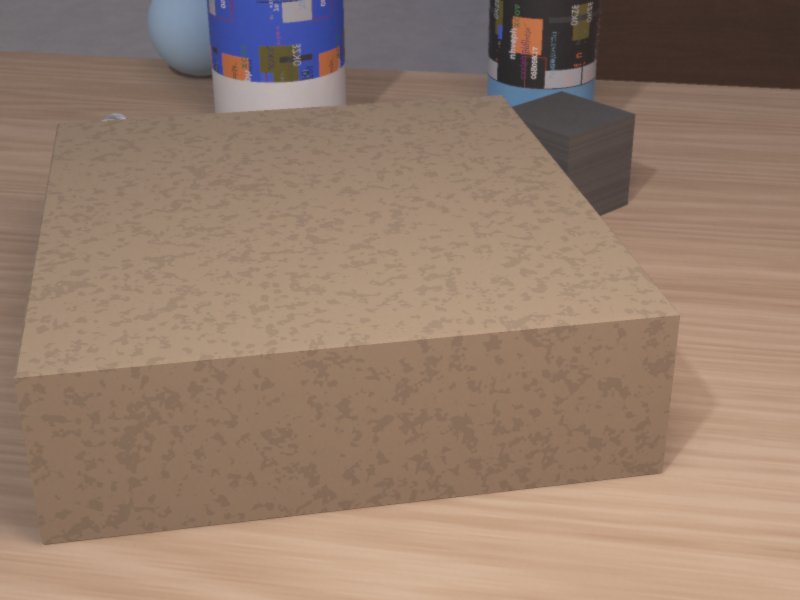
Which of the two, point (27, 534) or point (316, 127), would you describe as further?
point (316, 127)

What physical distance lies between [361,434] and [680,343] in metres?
0.169

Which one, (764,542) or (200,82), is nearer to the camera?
(764,542)

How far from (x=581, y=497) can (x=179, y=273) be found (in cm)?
15.4

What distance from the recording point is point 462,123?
21.86 inches

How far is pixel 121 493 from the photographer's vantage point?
38.9 cm

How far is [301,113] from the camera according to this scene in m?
0.568

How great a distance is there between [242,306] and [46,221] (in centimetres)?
10.5

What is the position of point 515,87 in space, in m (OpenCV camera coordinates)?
(0.062, -0.115, 0.674)

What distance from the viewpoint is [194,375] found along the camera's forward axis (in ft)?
1.230

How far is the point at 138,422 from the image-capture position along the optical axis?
14.91 inches

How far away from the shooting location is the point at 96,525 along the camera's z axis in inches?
15.48

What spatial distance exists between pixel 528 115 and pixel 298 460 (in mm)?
272

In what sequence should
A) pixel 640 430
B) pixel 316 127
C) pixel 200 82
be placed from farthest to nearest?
1. pixel 200 82
2. pixel 316 127
3. pixel 640 430

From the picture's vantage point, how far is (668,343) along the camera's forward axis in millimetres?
401

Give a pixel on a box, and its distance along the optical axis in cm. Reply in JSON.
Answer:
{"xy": [326, 319], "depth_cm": 39.4}

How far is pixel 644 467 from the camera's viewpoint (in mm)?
423

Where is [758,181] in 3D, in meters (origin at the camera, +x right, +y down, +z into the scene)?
(0.189, -0.062, 0.658)
